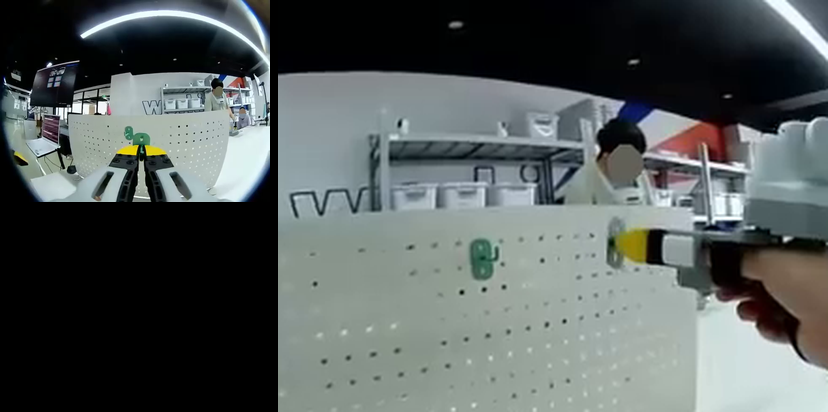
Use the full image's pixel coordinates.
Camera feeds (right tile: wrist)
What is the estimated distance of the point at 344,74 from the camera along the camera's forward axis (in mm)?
2667

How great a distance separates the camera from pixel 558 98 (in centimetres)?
369.7

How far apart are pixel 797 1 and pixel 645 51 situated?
1460mm

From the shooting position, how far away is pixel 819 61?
340.2cm

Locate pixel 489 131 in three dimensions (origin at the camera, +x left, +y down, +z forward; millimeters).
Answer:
(523, -636, 3260)

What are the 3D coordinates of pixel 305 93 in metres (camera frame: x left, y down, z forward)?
(1.818, -0.925, 2.486)

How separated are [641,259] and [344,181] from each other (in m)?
2.792

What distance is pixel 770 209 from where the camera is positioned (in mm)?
215

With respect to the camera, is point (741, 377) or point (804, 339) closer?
point (804, 339)

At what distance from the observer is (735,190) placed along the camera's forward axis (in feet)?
14.875

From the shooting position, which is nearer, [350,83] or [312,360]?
[312,360]

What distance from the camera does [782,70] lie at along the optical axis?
3645 millimetres

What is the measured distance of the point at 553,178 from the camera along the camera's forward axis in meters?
3.515

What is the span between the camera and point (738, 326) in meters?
1.219

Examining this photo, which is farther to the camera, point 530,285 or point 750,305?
point 530,285

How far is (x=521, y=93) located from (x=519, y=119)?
11.17 inches

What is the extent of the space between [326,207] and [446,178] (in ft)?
3.121
